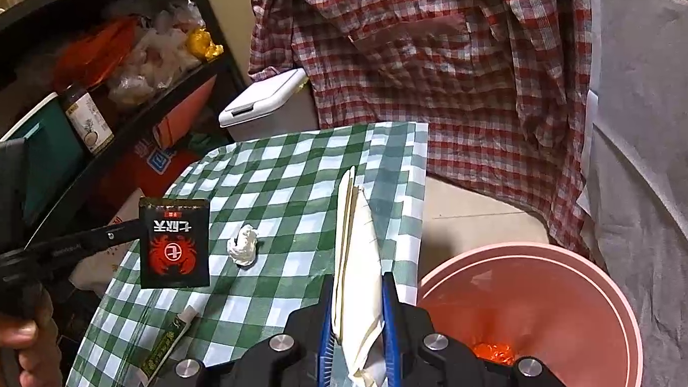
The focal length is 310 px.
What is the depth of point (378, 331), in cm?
9.6
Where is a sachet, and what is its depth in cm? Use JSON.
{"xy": [174, 242], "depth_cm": 25.6}
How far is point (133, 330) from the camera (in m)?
0.302
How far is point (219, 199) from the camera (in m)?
0.460
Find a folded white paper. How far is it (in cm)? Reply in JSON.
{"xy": [357, 252], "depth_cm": 12.1}
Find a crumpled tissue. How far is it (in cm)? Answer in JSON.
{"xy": [244, 245], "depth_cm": 32.2}
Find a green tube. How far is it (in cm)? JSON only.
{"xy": [166, 344], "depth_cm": 27.3}
